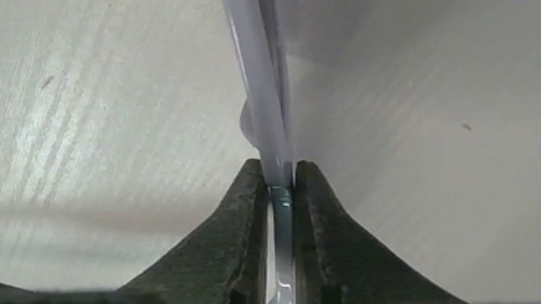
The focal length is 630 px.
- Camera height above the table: 12.5 cm
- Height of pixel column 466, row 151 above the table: 0.0 cm
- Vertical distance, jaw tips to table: 2.2 cm
